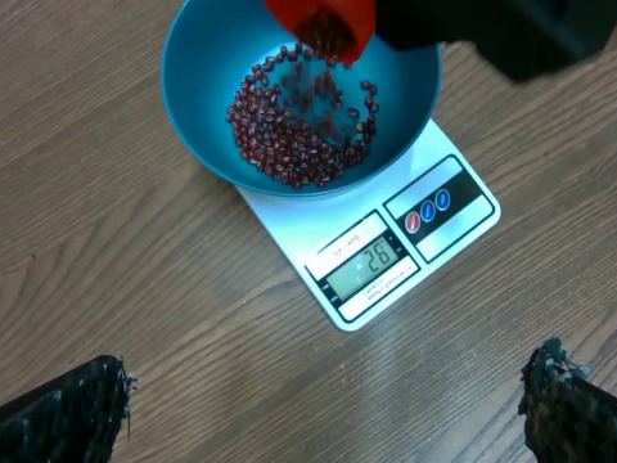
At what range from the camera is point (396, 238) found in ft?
1.002

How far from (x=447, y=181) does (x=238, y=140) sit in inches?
6.21

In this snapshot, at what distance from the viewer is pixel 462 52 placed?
0.352 meters

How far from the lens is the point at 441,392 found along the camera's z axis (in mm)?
299

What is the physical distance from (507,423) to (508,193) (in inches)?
6.80

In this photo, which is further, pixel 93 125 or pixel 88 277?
pixel 93 125

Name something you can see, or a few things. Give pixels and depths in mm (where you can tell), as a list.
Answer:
- white scale [360,263]: 304 mm
- scoop [325,19]
- blue bowl [206,77]: 292 mm

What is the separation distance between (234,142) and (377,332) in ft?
0.574

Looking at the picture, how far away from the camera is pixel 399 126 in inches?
11.10

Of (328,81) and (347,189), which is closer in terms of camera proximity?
(347,189)

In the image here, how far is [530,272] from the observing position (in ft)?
1.020

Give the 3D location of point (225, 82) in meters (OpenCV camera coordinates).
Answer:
(-0.060, -0.108, 0.306)

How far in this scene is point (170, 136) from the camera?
358 millimetres

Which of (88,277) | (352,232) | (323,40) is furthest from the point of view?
(88,277)

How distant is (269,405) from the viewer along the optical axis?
307 millimetres

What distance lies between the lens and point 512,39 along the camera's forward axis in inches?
3.76

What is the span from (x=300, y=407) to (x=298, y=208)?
145mm

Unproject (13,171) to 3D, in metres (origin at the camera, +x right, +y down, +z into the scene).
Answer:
(-0.249, -0.051, 0.363)
